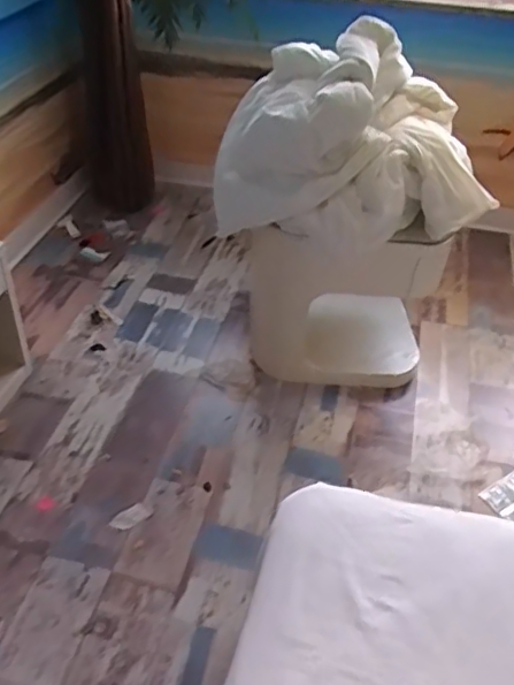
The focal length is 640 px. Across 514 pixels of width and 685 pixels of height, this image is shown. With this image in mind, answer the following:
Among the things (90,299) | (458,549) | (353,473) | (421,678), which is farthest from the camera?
(90,299)

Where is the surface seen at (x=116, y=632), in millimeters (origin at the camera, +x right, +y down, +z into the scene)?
(-312, 645, 1425)

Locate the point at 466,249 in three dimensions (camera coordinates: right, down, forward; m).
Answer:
(0.834, -0.372, 2.555)

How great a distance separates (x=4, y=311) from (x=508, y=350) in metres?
1.588

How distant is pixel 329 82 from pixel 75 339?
45.80 inches

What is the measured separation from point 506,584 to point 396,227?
858 mm

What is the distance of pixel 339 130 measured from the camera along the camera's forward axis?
1523 millimetres

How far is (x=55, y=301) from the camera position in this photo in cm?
230.2

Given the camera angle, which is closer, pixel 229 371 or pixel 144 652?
pixel 144 652

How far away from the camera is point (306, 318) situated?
6.443ft

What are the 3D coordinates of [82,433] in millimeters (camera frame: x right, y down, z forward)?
(-509, 264, 1861)

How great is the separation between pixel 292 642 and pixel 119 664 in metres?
0.622

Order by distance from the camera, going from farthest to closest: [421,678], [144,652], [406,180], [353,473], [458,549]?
[353,473]
[406,180]
[144,652]
[458,549]
[421,678]

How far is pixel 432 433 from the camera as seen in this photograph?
189.4cm

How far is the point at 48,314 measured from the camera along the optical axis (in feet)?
7.523

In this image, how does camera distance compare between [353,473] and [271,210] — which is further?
[353,473]

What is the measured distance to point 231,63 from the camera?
2.391 metres

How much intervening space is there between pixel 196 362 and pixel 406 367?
674 mm

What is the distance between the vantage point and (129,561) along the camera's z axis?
1561mm

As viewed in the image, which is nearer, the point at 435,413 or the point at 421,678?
the point at 421,678

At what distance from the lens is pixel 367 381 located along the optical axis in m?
2.019

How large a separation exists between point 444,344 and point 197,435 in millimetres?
892

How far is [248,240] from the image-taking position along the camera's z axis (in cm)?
248.1
